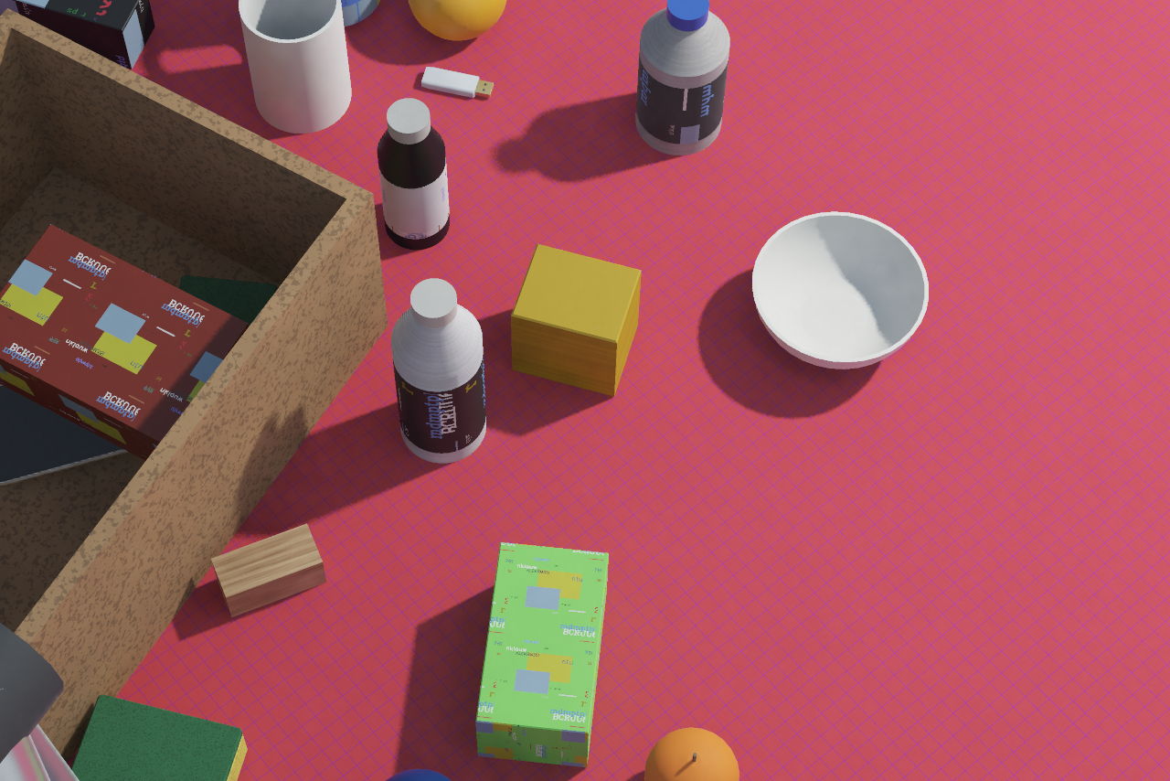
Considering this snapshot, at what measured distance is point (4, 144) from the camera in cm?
169.9

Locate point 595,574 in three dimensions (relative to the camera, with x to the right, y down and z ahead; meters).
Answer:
(0.007, 0.121, 1.557)

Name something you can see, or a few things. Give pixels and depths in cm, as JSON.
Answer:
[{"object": "bottle", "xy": [682, 78], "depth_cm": 171.3}]

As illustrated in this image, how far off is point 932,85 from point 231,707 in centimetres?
71.8

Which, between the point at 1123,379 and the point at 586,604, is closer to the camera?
the point at 586,604

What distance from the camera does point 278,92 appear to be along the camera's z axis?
176.0cm

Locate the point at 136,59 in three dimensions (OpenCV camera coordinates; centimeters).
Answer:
(-34.5, -25.4, 183.2)

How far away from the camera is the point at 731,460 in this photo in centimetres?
167.0

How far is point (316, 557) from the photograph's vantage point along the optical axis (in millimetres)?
1593

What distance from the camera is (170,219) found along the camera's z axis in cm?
174.3

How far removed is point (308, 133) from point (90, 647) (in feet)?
1.57

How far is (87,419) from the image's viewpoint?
1.60 m

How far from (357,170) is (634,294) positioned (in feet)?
0.86

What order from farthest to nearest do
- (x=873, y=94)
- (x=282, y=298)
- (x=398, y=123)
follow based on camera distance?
(x=873, y=94) > (x=398, y=123) > (x=282, y=298)

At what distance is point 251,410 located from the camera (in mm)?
1557

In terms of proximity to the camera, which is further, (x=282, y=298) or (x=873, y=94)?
(x=873, y=94)

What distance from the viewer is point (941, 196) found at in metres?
1.78

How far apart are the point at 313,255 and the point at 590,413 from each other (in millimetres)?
251
